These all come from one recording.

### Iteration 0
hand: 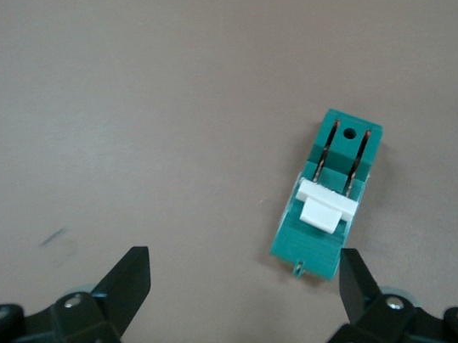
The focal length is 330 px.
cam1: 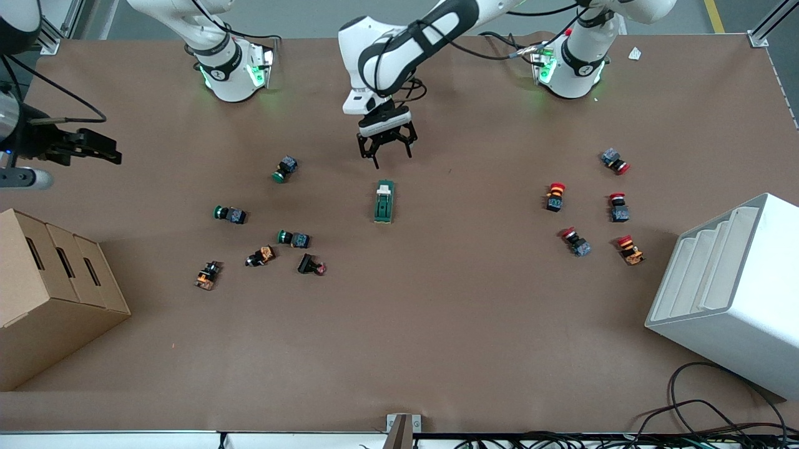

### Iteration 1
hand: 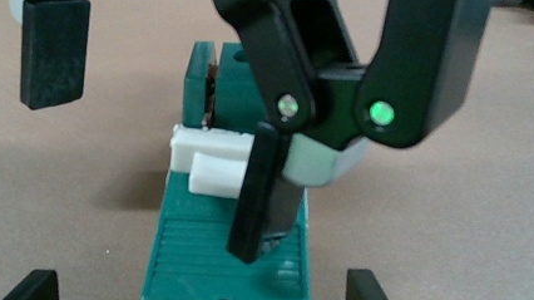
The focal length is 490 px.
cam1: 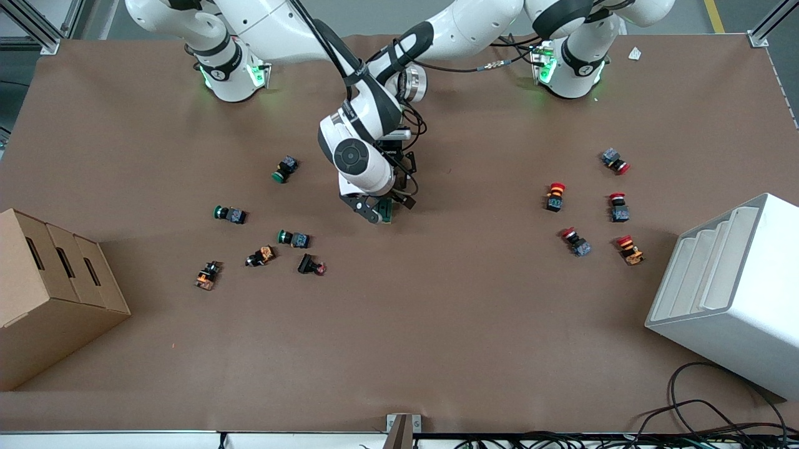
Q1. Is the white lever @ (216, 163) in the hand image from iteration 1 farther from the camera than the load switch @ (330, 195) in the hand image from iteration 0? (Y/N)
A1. N

